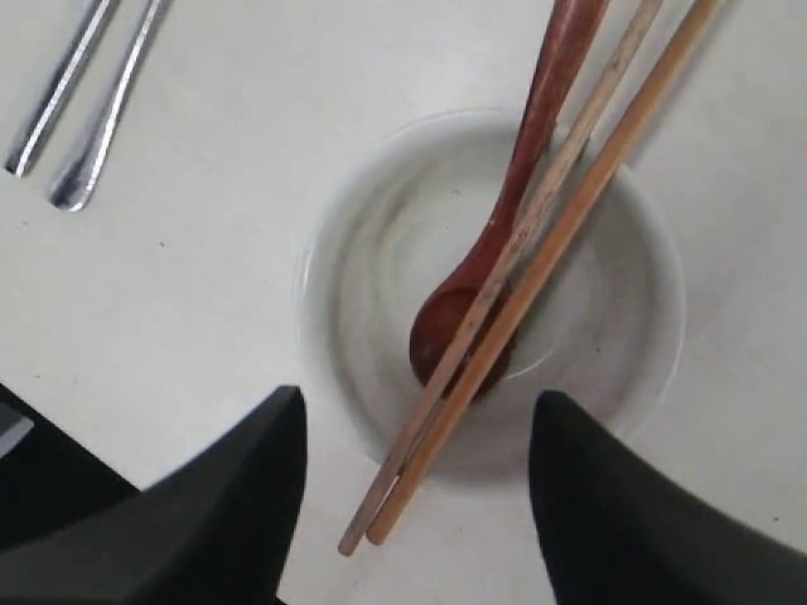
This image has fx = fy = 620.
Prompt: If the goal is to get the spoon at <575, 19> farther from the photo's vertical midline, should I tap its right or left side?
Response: left

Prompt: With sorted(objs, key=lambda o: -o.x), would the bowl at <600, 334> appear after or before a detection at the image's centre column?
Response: before

